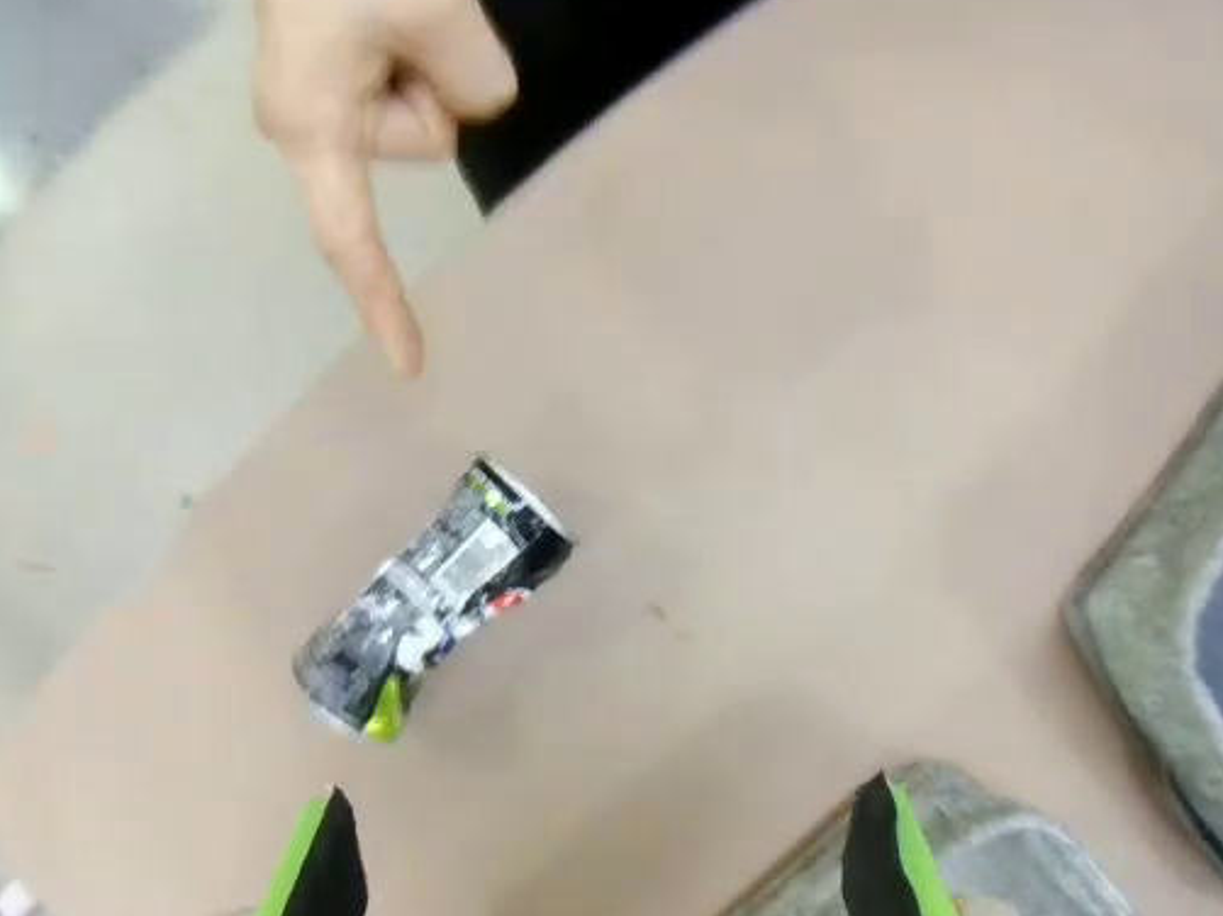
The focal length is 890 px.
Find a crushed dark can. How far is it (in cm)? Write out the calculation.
Position in the image: (490, 544)
Edges: (326, 719), (532, 498)
Apparent span = √((532 - 326)² + (719 - 498)²) = 302 px
Actual span ≈ 10.8 cm
Distance = focal length × actual span / apparent span = 890 × 10.8 / 302 = 31.8 cm
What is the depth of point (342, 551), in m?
0.361
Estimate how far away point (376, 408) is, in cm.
36.1
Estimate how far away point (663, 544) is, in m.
0.348
